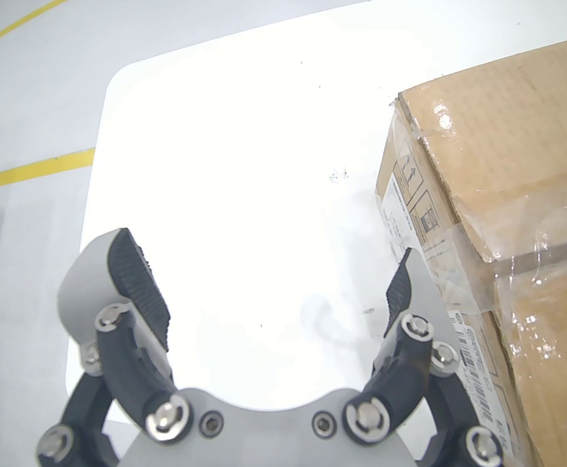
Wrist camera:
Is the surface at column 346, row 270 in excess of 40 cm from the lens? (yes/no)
No.
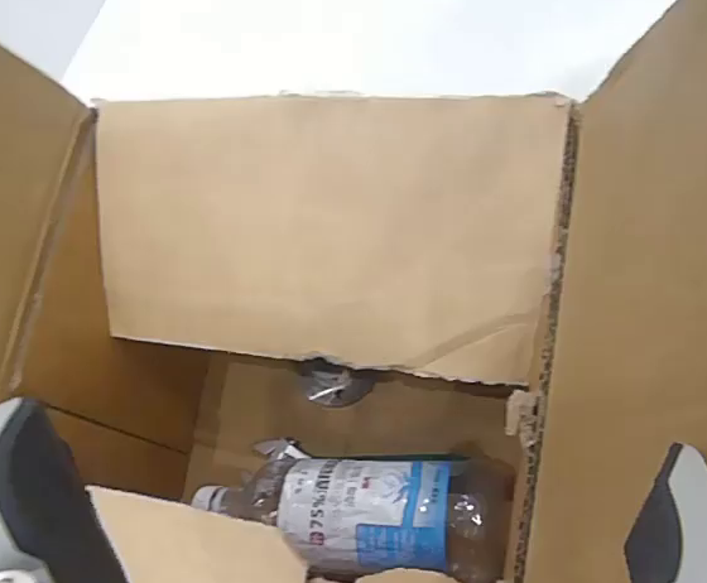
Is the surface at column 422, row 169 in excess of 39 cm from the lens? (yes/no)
No.
